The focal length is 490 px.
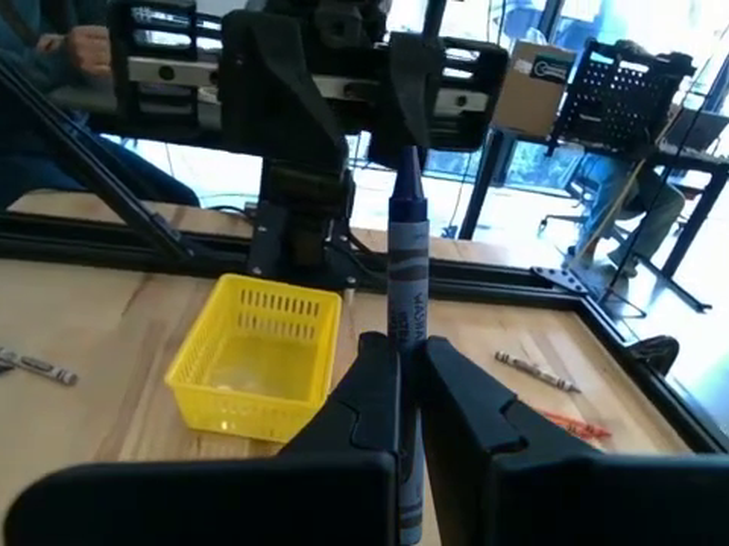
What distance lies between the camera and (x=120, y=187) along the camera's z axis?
50.1cm

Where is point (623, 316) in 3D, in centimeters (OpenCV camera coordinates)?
(137.7, 23.0, 259.7)

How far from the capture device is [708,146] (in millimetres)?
2559

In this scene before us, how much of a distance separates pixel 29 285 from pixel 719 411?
2.42 metres

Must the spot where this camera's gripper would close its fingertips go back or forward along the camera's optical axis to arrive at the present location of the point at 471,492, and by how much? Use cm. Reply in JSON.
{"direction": "back", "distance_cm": 4.4}

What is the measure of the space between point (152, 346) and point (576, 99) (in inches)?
83.64

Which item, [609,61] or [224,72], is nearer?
[224,72]

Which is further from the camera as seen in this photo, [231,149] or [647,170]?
[647,170]

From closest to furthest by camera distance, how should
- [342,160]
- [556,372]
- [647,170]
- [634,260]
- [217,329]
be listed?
[342,160] < [217,329] < [556,372] < [647,170] < [634,260]

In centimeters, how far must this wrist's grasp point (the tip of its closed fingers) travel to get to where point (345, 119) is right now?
16.6

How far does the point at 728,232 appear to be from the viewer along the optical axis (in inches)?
162.34

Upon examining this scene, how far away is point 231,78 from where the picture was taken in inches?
7.92

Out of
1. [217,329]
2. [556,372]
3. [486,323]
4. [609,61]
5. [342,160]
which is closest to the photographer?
[342,160]

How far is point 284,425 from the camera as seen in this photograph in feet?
1.19

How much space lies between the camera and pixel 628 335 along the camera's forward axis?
58.5 cm

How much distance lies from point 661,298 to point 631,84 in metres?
1.43

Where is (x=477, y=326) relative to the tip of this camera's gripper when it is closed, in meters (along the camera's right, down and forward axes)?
(0.121, 0.045, 0.469)

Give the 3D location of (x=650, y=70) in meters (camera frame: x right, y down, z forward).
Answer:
(1.209, -0.857, 2.052)

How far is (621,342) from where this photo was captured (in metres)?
0.57

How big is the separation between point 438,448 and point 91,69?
1.00 meters

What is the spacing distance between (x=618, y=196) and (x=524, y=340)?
2.38 meters

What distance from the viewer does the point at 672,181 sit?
2.92 meters

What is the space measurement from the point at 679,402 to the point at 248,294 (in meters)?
0.45

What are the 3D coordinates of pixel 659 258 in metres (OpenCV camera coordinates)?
(1.948, -0.095, 3.212)

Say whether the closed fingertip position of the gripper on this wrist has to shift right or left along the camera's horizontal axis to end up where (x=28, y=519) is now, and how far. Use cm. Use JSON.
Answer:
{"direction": "left", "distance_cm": 3.6}

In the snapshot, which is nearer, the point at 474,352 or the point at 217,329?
the point at 217,329

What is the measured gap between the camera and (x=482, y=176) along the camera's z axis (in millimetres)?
2661
